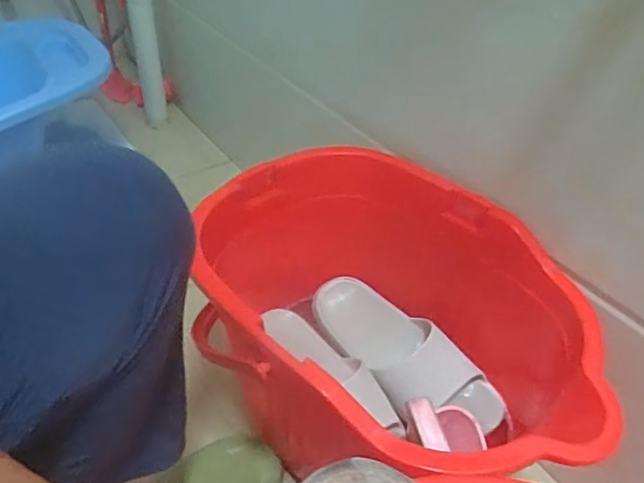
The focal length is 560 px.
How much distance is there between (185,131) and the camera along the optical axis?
1.352 metres

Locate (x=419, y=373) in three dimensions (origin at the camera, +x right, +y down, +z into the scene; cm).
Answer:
(11.6, 15.6, 65.0)

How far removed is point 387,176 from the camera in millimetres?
645

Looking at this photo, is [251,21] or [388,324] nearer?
[388,324]

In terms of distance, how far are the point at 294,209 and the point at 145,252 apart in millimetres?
253

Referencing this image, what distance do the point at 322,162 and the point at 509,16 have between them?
26.0 cm

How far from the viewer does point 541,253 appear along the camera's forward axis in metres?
0.557

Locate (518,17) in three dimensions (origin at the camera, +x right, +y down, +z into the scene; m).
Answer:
(0.209, -0.237, 0.584)

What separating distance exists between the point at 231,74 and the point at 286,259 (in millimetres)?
529

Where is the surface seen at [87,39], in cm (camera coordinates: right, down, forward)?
(-44.4, -38.3, 106.7)

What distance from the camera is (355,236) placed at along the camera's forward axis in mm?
720

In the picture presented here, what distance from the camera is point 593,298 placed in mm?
540

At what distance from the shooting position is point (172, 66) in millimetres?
1277

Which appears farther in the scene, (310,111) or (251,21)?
(251,21)

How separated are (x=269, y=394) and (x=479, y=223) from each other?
0.291 metres

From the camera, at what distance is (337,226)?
0.717m

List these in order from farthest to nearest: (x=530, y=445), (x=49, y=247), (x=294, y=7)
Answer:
1. (x=294, y=7)
2. (x=49, y=247)
3. (x=530, y=445)

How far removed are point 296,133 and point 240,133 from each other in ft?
0.548

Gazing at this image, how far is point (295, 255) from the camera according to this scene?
2.430 ft

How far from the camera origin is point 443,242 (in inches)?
25.75

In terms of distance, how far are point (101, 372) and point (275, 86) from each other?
0.576m

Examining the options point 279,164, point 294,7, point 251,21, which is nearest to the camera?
point 279,164

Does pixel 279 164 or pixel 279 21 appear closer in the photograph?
pixel 279 164
